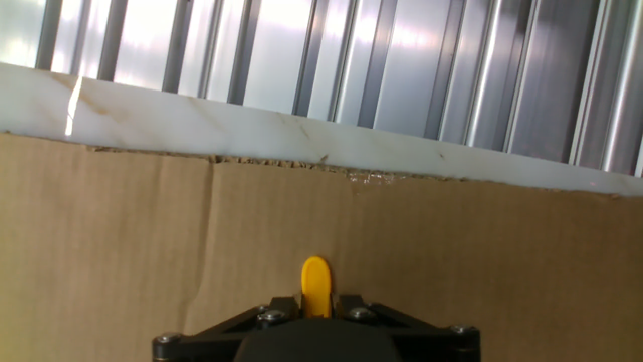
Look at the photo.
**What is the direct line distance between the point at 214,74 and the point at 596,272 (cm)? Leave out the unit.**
24.9

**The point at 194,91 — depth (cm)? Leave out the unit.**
27.4

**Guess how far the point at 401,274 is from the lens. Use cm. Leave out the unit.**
26.2

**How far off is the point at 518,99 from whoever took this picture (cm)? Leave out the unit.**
26.7

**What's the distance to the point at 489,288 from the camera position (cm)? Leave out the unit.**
26.0

